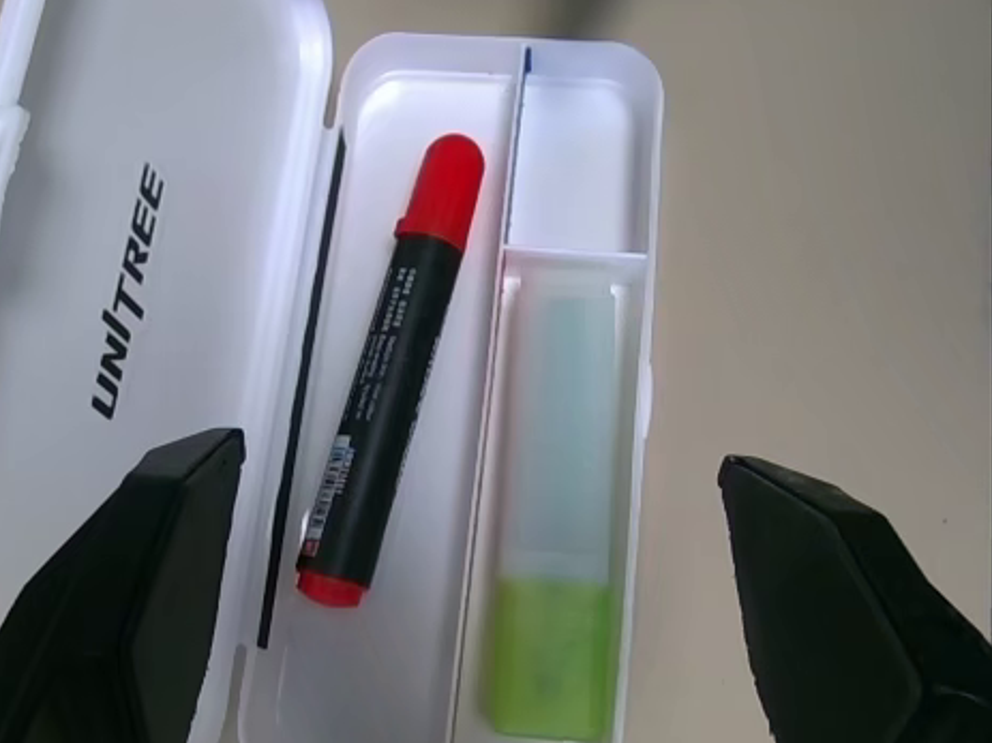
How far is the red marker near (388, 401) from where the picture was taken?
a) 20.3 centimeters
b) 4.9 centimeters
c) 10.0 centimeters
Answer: a) 20.3 centimeters
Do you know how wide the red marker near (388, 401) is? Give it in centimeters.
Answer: 1.7 centimeters
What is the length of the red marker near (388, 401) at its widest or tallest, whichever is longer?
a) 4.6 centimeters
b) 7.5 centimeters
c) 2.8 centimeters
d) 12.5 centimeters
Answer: d) 12.5 centimeters
